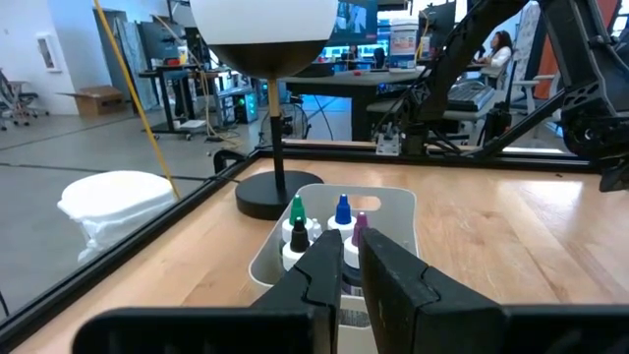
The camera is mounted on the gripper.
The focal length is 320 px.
The lateral correction needed for the grey tray @ (393,202) is to the right.
The forward distance from the fingertips along the approach axis to the grey tray @ (393,202) is 254 millimeters.
